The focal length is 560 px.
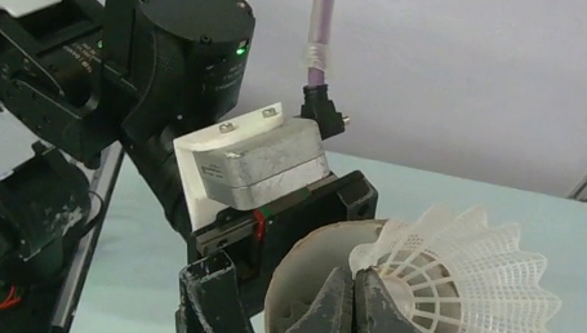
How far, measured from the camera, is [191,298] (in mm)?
239

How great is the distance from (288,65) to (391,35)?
14.2 cm

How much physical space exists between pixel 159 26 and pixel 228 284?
121 millimetres

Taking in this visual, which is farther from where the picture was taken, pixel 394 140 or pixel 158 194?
pixel 394 140

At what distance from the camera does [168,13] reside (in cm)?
27.3

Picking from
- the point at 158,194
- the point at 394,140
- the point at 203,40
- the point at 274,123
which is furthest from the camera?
the point at 394,140

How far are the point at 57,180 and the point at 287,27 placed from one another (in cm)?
35.9

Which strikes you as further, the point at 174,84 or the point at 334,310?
the point at 174,84

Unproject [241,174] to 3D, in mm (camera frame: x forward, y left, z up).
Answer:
(206, 18, -3)

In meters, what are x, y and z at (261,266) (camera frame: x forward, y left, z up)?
(0.280, 0.015, -0.051)

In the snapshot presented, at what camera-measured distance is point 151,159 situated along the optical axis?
316 millimetres

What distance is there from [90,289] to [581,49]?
0.671m

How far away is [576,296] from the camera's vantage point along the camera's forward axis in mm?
712

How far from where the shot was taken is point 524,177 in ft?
2.893

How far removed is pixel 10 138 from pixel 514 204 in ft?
2.173

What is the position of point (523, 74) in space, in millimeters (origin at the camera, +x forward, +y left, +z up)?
(754, -320, 129)

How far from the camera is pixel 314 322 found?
102 mm

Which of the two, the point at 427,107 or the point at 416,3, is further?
the point at 427,107

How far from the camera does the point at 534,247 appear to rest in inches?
29.97

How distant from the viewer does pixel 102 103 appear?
0.320 m

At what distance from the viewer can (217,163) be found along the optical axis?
0.702ft

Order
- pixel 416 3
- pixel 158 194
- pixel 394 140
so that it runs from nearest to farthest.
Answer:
pixel 158 194
pixel 416 3
pixel 394 140
